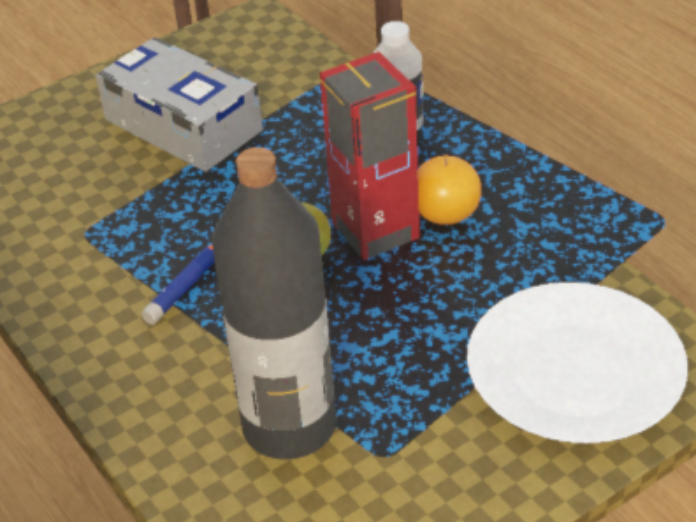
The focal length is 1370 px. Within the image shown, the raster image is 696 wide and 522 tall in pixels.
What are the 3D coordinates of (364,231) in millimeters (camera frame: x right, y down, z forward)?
(17, -30, 1394)

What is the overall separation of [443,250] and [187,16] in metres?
1.155

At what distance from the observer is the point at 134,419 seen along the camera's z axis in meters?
1.281

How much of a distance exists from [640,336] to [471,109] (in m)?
1.545

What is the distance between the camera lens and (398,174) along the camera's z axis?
4.491 feet

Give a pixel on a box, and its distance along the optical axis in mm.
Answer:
(180, 102), 1530 mm

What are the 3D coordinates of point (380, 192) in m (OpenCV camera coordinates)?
(0.033, -0.069, 1.372)

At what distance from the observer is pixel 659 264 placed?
244.1 cm

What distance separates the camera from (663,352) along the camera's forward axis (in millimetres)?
1287

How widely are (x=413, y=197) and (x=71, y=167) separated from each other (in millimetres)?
422

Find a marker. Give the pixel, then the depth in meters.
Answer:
(178, 285), 1.384 meters

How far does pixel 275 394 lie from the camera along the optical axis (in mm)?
1175

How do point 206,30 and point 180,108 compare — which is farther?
point 206,30

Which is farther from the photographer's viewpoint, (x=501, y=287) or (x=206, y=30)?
(x=206, y=30)

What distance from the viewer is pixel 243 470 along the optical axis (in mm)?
1230

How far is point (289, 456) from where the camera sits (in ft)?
4.041

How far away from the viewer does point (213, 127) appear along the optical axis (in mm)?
1519

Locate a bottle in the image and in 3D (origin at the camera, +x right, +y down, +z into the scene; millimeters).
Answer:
(275,313), at (-59, 43, 1109)

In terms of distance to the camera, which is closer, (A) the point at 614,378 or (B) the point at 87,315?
(A) the point at 614,378

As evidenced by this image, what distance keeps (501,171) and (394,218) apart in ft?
0.571
